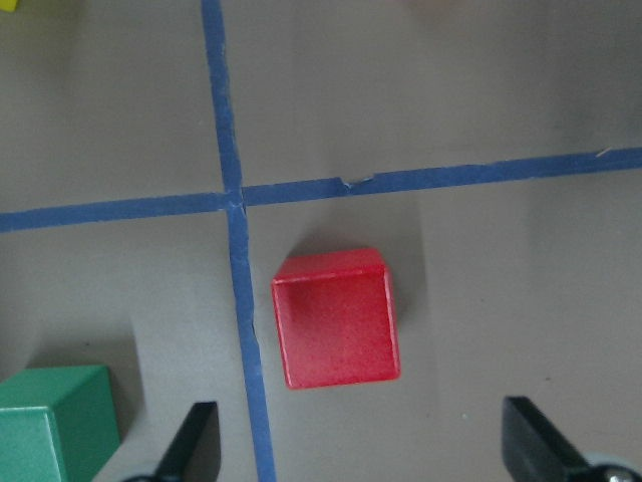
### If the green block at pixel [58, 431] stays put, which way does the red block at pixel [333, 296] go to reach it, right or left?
Left

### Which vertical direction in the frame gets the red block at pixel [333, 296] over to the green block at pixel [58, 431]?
Down

